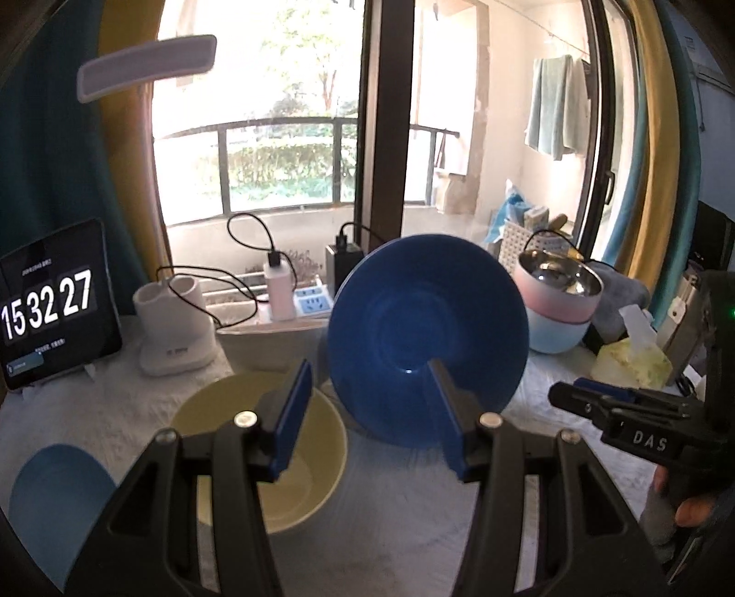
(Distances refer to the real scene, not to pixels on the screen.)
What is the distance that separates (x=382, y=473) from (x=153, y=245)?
365 mm

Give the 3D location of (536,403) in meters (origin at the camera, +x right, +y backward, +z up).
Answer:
(0.178, -0.238, -0.111)

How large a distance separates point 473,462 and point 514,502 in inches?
0.82

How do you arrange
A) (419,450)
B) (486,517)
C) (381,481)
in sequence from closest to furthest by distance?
(486,517)
(381,481)
(419,450)

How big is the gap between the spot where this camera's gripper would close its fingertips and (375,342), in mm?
107

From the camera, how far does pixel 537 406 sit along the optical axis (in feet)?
0.768

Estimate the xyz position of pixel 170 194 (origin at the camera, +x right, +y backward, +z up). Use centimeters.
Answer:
(-33.1, -37.2, 17.5)

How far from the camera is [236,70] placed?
297 millimetres

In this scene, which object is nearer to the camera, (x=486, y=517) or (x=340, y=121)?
(x=486, y=517)

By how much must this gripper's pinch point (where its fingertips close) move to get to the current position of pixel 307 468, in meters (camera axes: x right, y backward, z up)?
(-0.043, -0.050, -0.094)

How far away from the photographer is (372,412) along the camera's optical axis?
20.1cm

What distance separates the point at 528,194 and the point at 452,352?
248.4cm

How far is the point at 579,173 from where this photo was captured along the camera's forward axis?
137.2 cm

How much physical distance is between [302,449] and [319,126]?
486 millimetres

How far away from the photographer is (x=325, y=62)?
0.349 m

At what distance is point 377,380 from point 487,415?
0.153m

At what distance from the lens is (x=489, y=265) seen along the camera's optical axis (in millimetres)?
211

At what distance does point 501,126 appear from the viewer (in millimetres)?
1786

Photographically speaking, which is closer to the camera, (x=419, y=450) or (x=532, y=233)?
(x=419, y=450)

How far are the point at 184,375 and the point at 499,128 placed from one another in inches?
97.42

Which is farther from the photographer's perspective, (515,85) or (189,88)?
(515,85)

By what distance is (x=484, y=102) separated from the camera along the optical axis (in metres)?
1.645

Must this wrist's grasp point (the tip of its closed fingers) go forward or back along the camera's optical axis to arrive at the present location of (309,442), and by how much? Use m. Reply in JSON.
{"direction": "forward", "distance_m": 0.052}

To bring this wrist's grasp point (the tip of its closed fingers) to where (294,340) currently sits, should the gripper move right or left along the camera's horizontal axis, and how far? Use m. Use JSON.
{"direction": "left", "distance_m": 0.050}

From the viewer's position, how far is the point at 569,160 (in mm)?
1428

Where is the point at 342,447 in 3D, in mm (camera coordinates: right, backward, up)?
(-13, -143, -86)

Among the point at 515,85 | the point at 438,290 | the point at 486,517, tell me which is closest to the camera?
the point at 486,517
